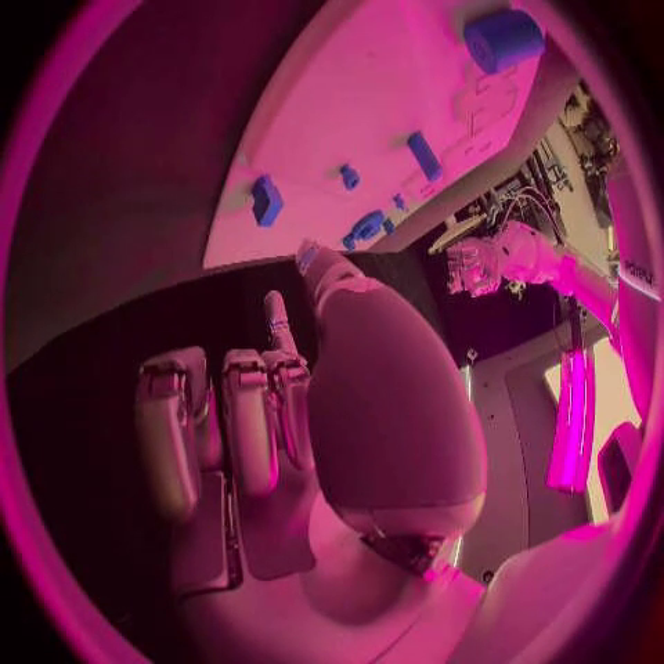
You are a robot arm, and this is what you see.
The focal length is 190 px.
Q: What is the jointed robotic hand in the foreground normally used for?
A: It is used for gripping and handling objects.
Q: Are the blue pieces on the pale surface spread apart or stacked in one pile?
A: Spread apart
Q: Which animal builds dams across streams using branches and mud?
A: The beaver
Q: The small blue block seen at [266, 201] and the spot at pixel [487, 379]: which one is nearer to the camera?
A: The small blue block seen at [266, 201].
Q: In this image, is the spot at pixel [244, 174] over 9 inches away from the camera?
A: No.
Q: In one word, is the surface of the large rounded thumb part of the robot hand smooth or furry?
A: Smooth
